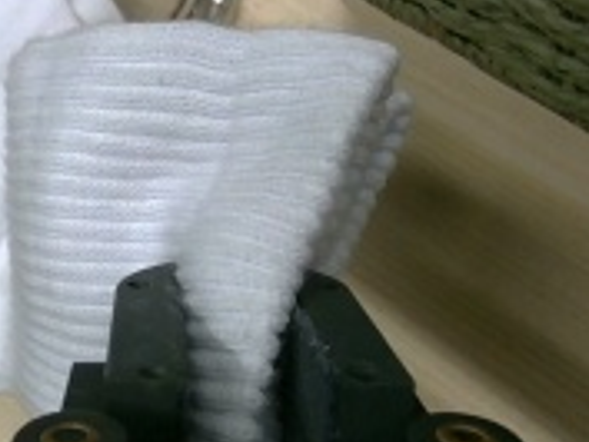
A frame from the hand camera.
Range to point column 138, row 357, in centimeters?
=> 7.7
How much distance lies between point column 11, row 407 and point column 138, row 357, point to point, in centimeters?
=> 12.0
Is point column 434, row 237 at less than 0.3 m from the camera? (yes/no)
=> Yes.
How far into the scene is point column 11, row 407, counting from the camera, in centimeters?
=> 17.7
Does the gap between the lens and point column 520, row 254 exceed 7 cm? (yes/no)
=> Yes.
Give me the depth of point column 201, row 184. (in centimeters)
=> 11.7
